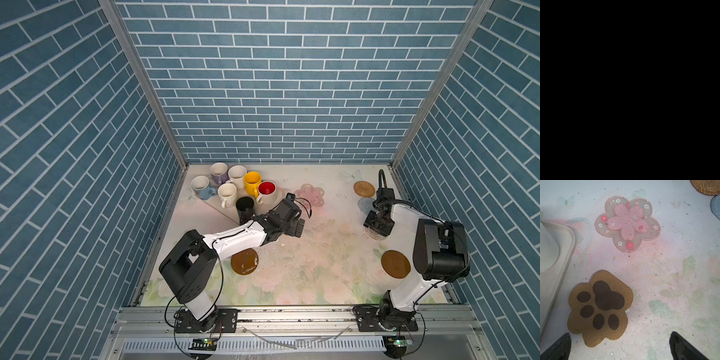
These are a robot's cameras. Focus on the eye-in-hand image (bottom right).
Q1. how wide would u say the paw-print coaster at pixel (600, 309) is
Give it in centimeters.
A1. approx. 12.0 cm

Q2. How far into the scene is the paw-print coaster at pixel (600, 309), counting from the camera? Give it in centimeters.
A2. approx. 18.8 cm

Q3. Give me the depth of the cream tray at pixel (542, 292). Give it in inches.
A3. approx. 7.4 in

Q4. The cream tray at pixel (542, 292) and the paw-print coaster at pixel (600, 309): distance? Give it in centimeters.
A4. approx. 11.3 cm

